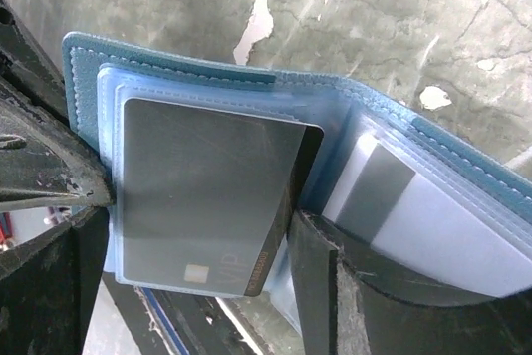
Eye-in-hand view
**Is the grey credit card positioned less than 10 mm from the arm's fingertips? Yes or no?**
no

